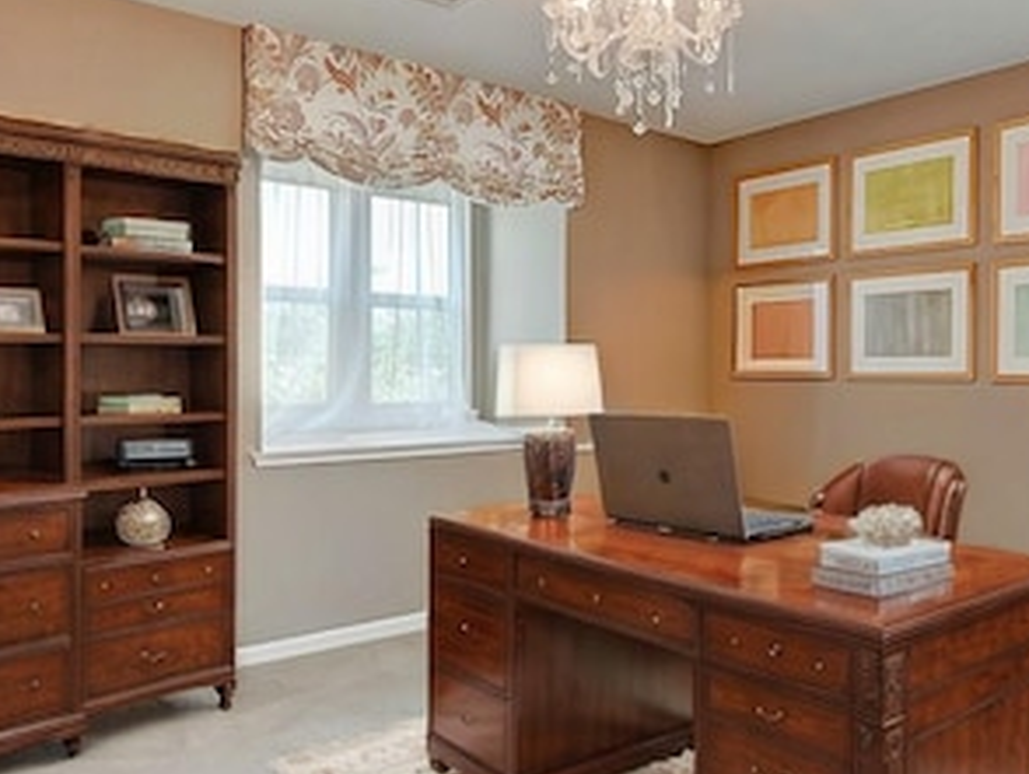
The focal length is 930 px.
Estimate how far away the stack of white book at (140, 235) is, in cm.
321.5
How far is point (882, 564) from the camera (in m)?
1.79
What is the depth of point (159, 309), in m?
3.38
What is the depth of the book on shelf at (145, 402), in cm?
325.7
